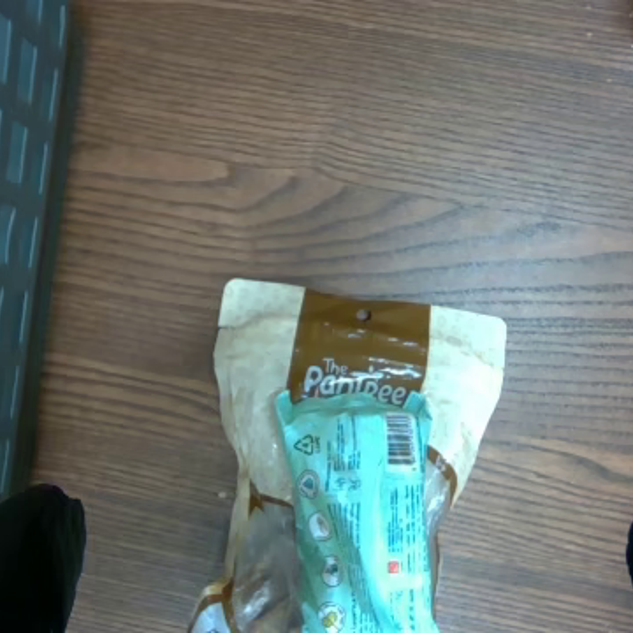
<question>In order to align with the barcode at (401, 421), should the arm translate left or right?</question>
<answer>right</answer>
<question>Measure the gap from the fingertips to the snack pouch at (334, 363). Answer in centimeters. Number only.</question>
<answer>19.5</answer>
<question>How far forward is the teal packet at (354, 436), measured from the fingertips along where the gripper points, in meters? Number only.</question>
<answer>0.144</answer>
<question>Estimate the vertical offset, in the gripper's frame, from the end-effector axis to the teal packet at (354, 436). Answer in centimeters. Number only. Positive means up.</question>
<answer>-9.5</answer>
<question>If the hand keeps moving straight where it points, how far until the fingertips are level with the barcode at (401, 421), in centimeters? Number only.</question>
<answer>15.5</answer>
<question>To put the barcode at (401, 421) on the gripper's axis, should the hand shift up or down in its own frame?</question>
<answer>down</answer>
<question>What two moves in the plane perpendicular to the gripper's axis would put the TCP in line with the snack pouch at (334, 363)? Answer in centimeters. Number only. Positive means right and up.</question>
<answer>[-0.7, -7.6]</answer>
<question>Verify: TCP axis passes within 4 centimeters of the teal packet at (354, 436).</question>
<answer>No.</answer>
